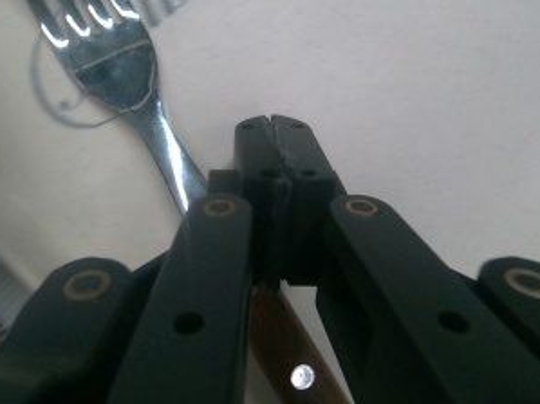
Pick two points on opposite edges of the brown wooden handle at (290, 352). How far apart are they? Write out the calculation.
Physical size ~ 1.4 cm
Edge pixels: (264, 369), (312, 340)
Size in pixels = sqrt((312 - 264)**2 + (369 - 340)**2) = 56 px
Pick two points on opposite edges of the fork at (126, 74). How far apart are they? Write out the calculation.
Physical size ~ 2.1 cm
Edge pixels: (92, 96), (156, 56)
Size in pixels = sqrt((156 - 92)**2 + (96 - 56)**2) = 75 px
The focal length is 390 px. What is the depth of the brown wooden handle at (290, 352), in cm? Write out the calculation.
Depth = focal length * physical size / size in pixels = 390 * 1.4 / 56 = 9.8 cm
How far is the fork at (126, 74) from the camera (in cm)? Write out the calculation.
Depth = focal length * physical size / size in pixels = 390 * 2.1 / 75 = 10.9 cm
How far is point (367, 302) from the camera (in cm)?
6.5
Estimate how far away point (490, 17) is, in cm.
12.4
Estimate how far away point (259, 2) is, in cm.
11.3
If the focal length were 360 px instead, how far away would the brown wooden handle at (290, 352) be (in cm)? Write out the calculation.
Depth = focal length * physical size / size in pixels = 360 * 1.4 / 56 = 9.0 cm
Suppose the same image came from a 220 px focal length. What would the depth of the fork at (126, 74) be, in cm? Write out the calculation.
Depth = focal length * physical size / size in pixels = 220 * 2.1 / 75 = 6.2 cm
